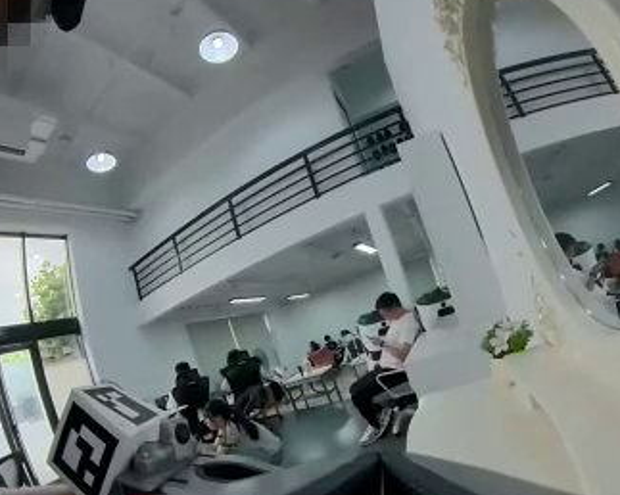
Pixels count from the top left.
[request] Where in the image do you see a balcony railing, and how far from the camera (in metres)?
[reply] (x=265, y=204), 4.74 m
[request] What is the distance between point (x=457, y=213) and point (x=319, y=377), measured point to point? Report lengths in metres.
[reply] 3.81
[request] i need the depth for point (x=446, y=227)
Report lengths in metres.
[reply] 1.42
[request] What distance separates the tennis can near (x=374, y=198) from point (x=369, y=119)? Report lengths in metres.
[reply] can't see any tennis can
